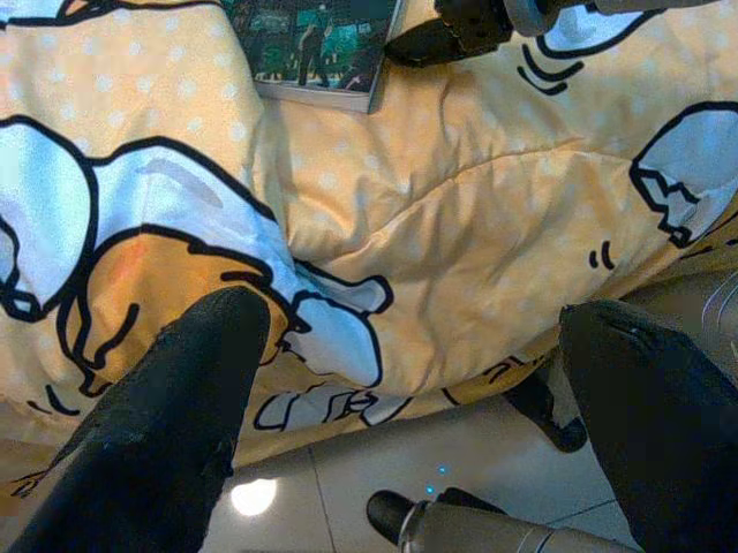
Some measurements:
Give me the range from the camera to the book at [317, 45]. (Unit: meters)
Looking through the camera, the book at [317, 45] is about 0.318 meters away.

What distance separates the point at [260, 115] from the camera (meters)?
Along the camera's viewing axis, the point at [260, 115] is 0.280 meters out.

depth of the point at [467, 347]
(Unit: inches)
The z-distance from the camera to the point at [467, 347] is 15.1 inches.

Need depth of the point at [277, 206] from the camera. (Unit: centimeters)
The distance from the camera to the point at [277, 206] is 27.6 centimeters.

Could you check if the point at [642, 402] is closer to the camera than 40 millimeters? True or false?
false

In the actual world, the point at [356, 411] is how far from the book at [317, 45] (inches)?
The actual distance between the point at [356, 411] and the book at [317, 45] is close to 15.4 inches.

